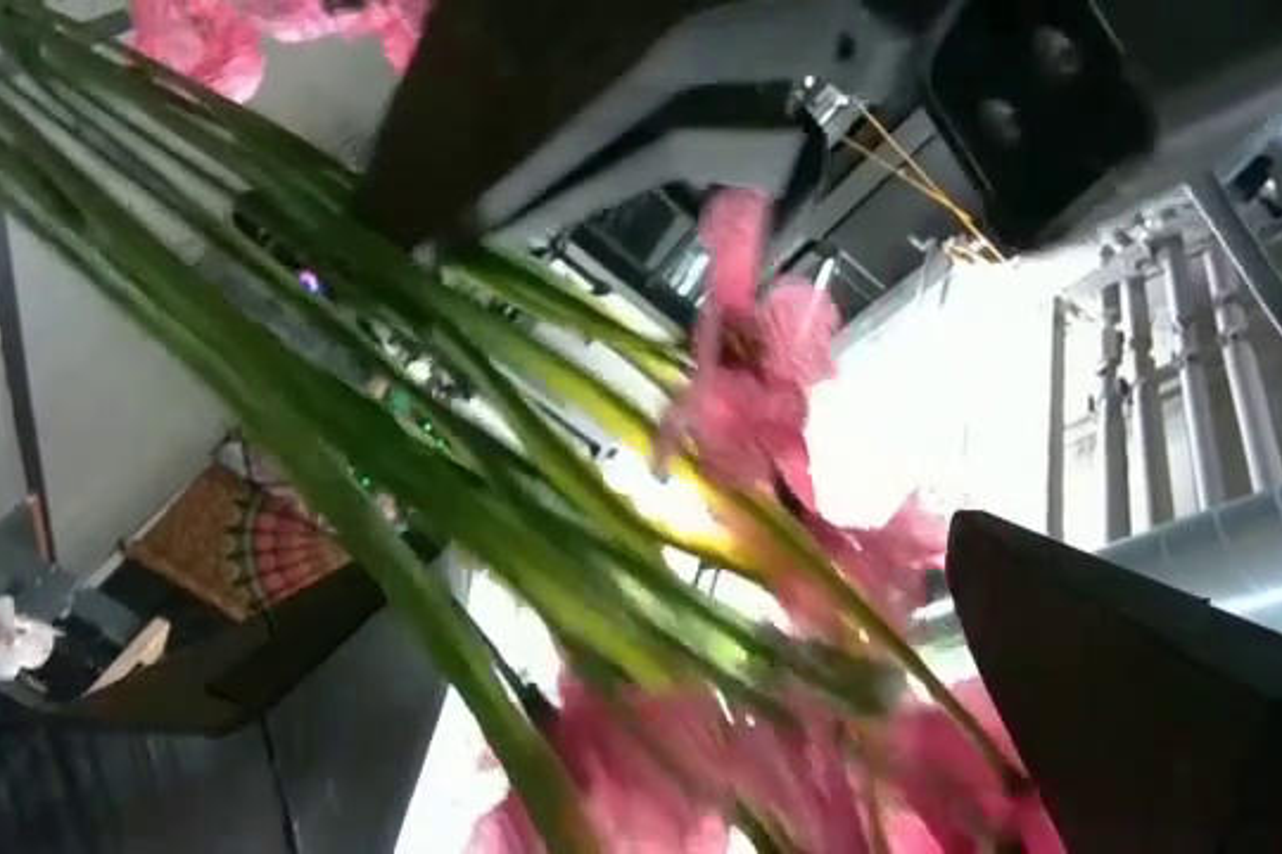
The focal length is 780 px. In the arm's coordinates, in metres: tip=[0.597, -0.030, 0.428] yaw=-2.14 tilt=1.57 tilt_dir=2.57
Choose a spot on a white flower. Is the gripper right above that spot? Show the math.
White flower: at (8, 639)
Spot straight below the gripper: (575, 445)
Gap right in the picture ≈ -0.211 m
Gap up in the picture ≈ -0.110 m
Picture right, in the arm's axes = (cos(yaw), sin(yaw)) = (cos(-2.14), sin(-2.14)) = (-0.539, -0.842)
Picture up, in the arm's axes = (-sin(yaw), cos(yaw)) = (0.842, -0.539)
Move = gap right * picture right + gap up * picture up = -0.211 * (-0.539, -0.842) + (-0.110) * (0.842, -0.539) = (0.021, 0.237) m
Target = tip + move = (0.597, -0.030) + (0.021, 0.237) = (0.618, 0.207) m
Distance to move = sqrt(0.021^2 + 0.237^2) = 0.238 m
Lined up (within 0.02 m)? 0.238 >= 0.02, so no
